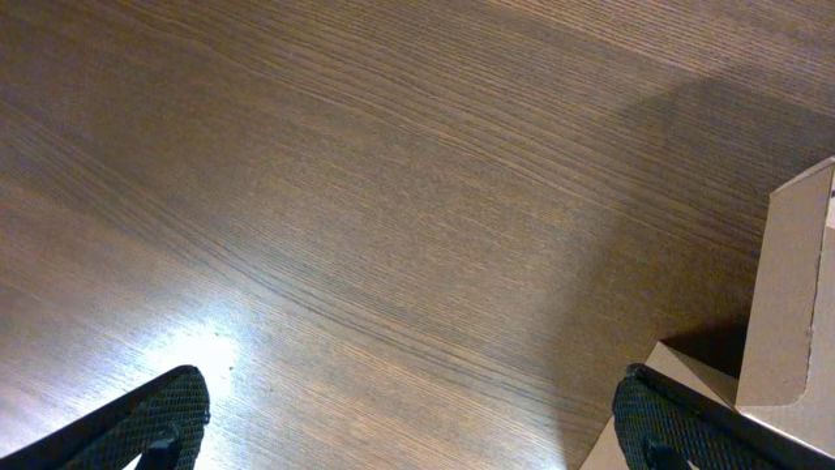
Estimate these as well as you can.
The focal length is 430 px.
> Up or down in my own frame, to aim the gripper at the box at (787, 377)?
down
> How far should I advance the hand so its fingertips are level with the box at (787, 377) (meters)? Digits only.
0.070
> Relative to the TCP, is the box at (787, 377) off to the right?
Yes.
